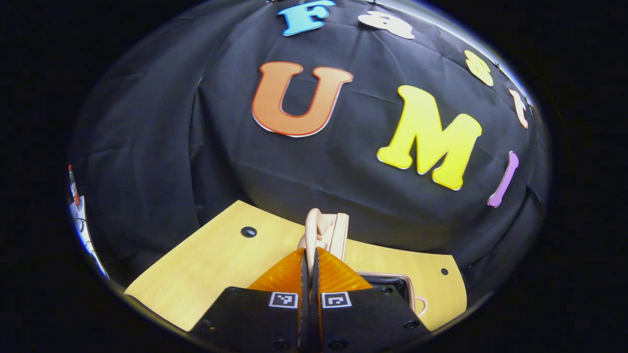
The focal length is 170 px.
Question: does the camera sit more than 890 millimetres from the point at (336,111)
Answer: No

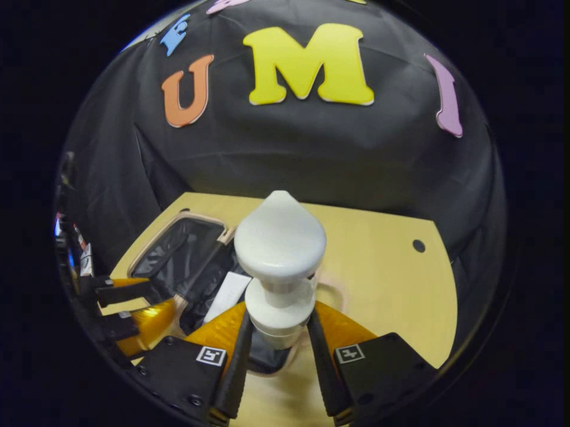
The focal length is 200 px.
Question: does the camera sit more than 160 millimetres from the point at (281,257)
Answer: No

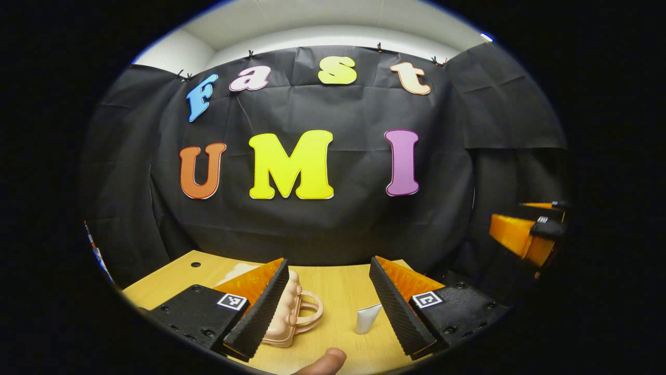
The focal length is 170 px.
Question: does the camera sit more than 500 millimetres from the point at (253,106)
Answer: Yes

